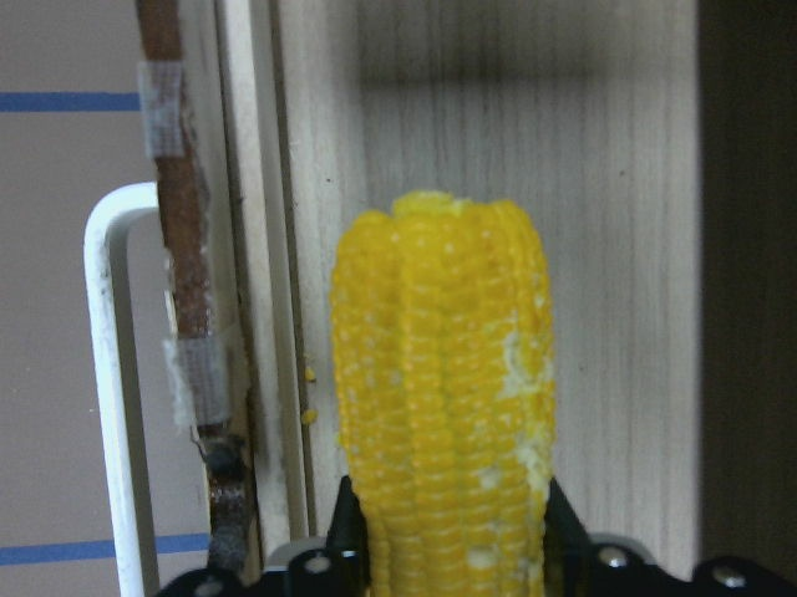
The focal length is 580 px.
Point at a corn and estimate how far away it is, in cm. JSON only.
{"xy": [443, 336], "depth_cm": 12.8}
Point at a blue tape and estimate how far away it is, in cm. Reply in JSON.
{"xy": [47, 100], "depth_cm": 29.6}
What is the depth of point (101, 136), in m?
0.300
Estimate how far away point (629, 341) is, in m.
0.213
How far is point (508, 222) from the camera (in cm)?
13.3
